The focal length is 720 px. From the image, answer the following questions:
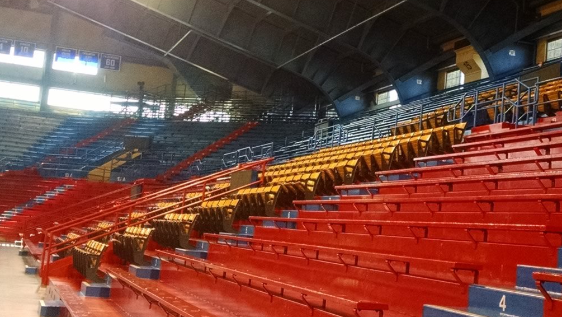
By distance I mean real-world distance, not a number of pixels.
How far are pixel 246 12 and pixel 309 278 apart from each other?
577 inches

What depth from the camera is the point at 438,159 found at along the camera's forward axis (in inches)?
386

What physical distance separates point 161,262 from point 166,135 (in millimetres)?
15950

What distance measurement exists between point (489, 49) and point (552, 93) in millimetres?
5341

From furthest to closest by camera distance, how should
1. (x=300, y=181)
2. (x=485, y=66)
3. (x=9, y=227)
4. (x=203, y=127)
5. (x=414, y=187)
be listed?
1. (x=203, y=127)
2. (x=9, y=227)
3. (x=485, y=66)
4. (x=300, y=181)
5. (x=414, y=187)

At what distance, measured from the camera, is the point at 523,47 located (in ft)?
54.7

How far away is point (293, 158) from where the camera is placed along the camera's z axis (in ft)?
58.1

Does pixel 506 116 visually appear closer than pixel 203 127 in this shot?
Yes

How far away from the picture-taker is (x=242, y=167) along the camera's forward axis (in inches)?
594

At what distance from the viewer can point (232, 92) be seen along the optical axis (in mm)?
27843

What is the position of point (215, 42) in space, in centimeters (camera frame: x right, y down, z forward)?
(-210, -377, 2354)

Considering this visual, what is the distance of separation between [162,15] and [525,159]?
17099 mm

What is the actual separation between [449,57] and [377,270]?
1423 centimetres

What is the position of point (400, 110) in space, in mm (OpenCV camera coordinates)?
(2998, -1209, 17664)

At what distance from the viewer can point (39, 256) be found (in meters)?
15.0

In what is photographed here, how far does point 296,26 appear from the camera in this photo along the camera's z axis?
66.5 feet

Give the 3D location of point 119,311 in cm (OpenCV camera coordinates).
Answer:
(-198, 189, 936)

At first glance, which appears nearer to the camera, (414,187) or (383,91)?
(414,187)

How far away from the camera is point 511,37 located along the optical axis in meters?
16.2

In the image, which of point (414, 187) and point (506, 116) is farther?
point (506, 116)

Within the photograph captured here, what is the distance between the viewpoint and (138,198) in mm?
14985

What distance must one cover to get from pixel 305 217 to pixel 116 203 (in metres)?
8.79

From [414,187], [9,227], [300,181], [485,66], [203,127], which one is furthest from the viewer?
[203,127]
